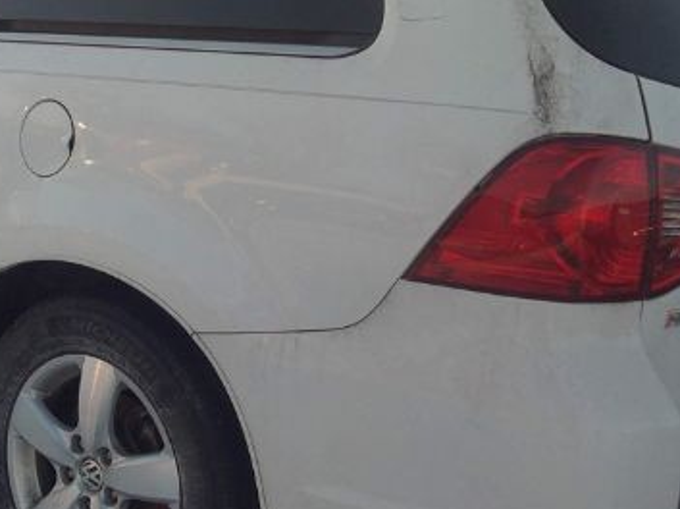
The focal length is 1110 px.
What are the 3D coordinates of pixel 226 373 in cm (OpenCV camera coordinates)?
(-21, 22, 201)

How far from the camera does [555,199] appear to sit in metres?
1.76

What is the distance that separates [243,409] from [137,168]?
495 mm

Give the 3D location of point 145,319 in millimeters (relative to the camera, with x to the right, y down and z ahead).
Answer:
(-384, 127, 2161)

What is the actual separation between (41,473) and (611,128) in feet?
4.67

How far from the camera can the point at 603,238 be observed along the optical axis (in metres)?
1.77

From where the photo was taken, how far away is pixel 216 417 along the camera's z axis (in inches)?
82.2

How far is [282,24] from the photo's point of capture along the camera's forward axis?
2.02m

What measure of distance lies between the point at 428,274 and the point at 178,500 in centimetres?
70

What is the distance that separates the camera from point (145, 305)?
2166 millimetres

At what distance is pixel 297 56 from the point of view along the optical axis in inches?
77.3

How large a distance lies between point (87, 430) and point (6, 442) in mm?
264

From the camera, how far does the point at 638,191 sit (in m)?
1.78

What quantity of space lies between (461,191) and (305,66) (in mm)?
369

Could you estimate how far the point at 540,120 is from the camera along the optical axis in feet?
5.79

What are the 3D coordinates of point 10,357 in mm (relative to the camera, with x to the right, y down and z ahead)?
(-717, 224, 2344)

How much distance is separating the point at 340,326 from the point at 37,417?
81 cm

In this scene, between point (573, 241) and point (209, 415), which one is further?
point (209, 415)

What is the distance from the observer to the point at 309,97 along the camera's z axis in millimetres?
1916
